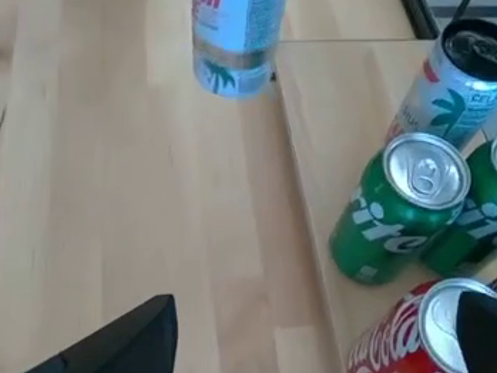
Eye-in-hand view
Would you say the green can at (409, 192) is narrower than 3 cm?
(A) Yes
(B) No
Answer: B
Considering only the vertical axis of the image, is the red Coca-Cola can at (406, 369) down or up from the canned beverage at (473, 66)?
(A) up
(B) down
Answer: B
Along the camera's axes, how far is it from the canned beverage at (473, 66) to the green can at (409, 192) in each of left/right, up/down and forward/back?
(A) left 4 cm, down 8 cm, back 1 cm
(B) right 4 cm, up 8 cm, back 1 cm
(C) right 4 cm, down 8 cm, back 1 cm
(D) left 4 cm, up 8 cm, back 1 cm
Answer: A
